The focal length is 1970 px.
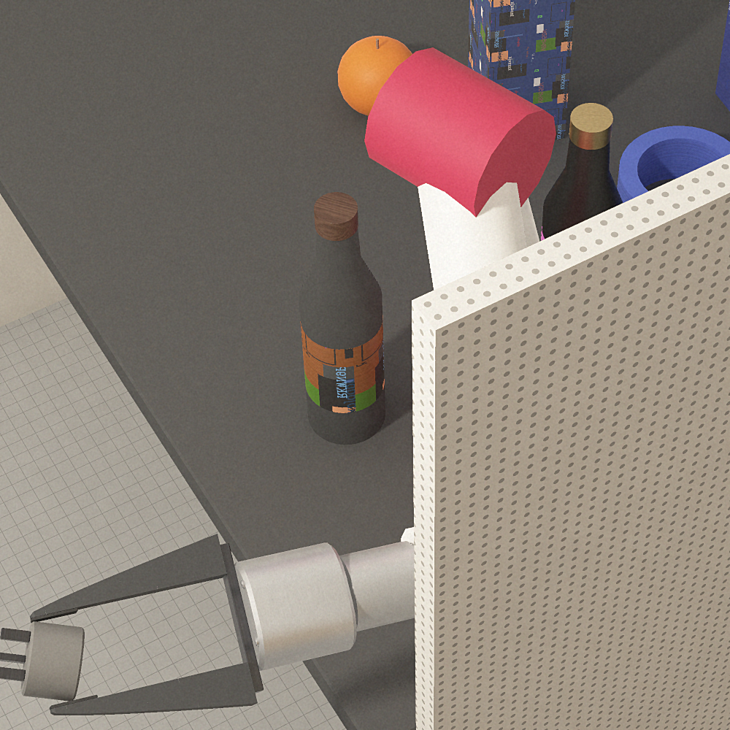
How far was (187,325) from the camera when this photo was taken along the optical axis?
1.584 m

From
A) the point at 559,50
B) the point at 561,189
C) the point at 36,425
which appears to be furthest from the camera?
the point at 36,425

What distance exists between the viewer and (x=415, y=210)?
1.656 meters

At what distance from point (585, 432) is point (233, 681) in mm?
286

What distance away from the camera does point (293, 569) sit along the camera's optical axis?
3.780ft

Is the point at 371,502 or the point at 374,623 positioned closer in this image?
the point at 374,623

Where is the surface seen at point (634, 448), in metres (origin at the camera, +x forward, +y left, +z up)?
(1.025, -0.140, -0.044)

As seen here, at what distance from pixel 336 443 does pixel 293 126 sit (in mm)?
349

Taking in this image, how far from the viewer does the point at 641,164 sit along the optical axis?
64.34 inches

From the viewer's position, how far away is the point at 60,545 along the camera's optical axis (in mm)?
2360

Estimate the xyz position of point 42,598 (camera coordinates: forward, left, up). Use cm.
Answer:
(231.3, 37.9, -27.5)

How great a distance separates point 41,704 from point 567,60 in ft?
3.342

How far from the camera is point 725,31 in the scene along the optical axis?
167.7cm

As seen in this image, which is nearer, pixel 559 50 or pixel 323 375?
pixel 323 375

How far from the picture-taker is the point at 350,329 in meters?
1.399

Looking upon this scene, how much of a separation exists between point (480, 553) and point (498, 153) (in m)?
0.257

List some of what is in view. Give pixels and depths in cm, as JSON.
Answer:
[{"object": "plug", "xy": [46, 660], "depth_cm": 110.8}]

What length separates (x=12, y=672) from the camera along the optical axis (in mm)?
1112
